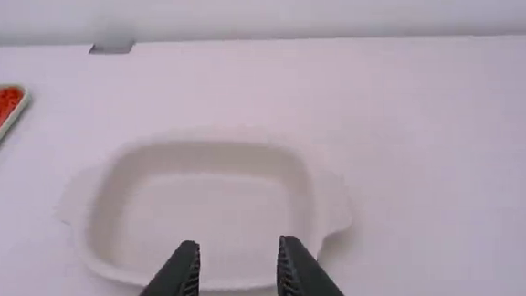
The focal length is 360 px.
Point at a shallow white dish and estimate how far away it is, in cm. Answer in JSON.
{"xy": [229, 190], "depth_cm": 34.4}
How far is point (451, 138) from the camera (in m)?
0.38
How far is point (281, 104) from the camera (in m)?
0.44
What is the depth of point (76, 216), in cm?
28.5
